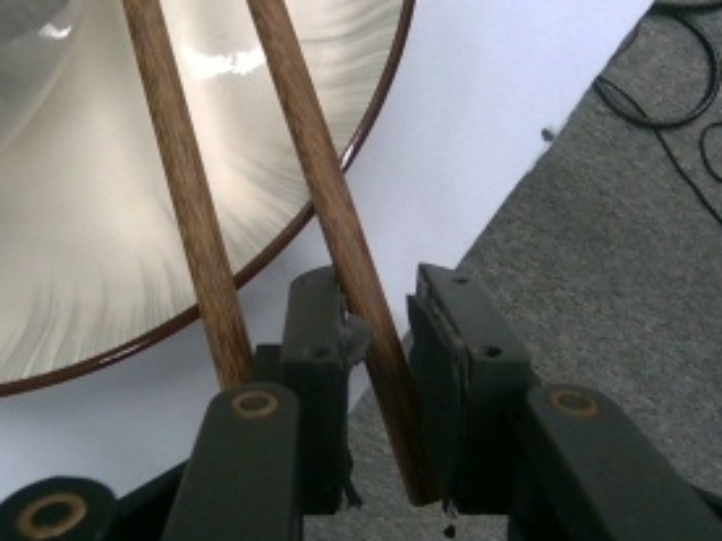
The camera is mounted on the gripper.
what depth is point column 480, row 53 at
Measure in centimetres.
The depth is 14.5 cm.
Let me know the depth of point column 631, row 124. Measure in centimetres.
Estimated at 86.8 cm.
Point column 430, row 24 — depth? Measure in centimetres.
That's 14.4 cm.
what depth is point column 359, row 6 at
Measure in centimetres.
It's about 11.8 cm away.
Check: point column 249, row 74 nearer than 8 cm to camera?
no
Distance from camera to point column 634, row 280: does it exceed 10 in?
yes
